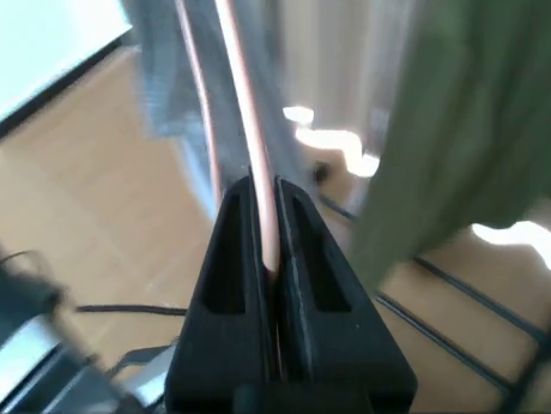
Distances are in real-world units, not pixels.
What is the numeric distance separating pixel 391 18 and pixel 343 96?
27.7 cm

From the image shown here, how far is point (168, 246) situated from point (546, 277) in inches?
40.67

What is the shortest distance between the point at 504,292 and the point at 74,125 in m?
1.60

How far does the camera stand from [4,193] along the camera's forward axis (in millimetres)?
1454

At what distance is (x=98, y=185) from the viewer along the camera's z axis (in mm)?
1394

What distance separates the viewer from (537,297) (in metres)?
1.00

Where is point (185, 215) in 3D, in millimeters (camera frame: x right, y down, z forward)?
(-298, 29, 1272)

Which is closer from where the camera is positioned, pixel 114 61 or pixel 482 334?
pixel 482 334

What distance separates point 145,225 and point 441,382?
95.6 cm

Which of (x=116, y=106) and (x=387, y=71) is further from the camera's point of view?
(x=116, y=106)

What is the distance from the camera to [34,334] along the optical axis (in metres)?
0.40

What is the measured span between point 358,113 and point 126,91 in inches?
39.93

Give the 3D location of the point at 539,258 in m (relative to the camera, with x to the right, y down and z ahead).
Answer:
(0.659, 0.130, 1.037)

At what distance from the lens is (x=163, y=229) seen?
1.27 metres

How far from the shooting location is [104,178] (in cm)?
140.2

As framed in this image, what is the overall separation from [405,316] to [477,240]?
275 mm

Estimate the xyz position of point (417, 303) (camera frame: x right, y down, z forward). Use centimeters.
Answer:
(36.0, 24.5, 102.8)

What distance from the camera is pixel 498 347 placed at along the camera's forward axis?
962 mm

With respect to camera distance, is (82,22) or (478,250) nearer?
(478,250)

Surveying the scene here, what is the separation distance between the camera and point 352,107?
1.10 metres

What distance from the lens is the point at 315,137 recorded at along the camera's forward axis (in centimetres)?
128.0
